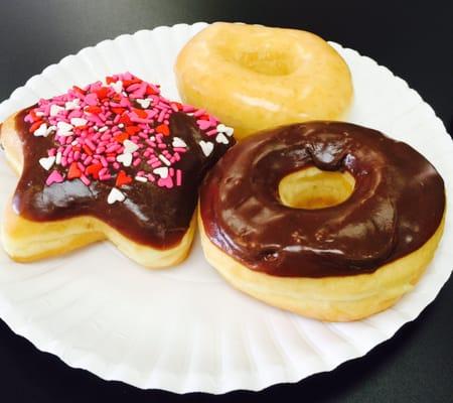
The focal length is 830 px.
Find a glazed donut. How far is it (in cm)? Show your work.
Pixel: (323, 219)
Opposite edges: (198, 215), (442, 223)
Span in pixels = √((442 − 198)² + (223 − 215)²) = 244 px
Real span ≈ 9.3 cm
Distance = focal length × real span / span in pixels = 830 × 9.3 / 244 = 31.6 cm
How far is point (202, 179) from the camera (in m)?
0.351
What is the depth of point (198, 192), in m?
0.347
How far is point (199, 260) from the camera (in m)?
0.347
